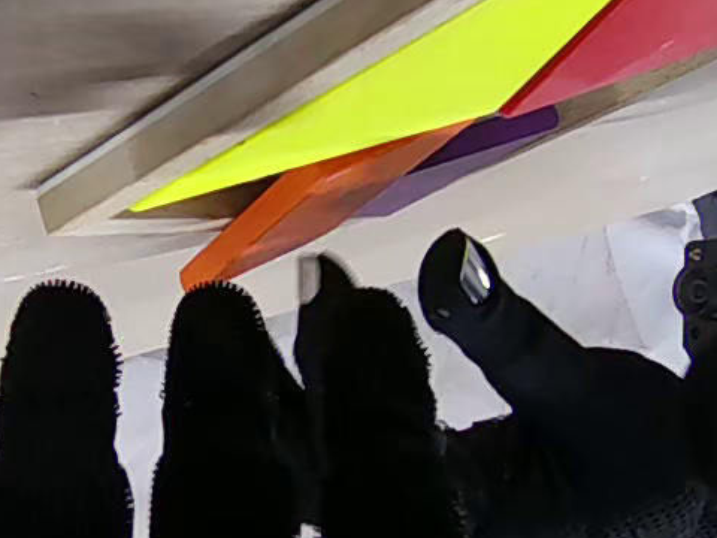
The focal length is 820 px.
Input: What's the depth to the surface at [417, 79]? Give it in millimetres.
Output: About 171mm from the camera.
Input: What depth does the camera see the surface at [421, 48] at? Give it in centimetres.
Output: It's 15.6cm away.
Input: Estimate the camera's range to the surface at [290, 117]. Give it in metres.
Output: Estimated at 0.166m.
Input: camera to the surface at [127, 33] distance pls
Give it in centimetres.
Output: The surface at [127, 33] sits about 13.4cm away.
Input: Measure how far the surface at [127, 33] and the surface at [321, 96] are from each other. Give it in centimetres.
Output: 4.2cm or so.
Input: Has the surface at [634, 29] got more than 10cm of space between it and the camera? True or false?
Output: True
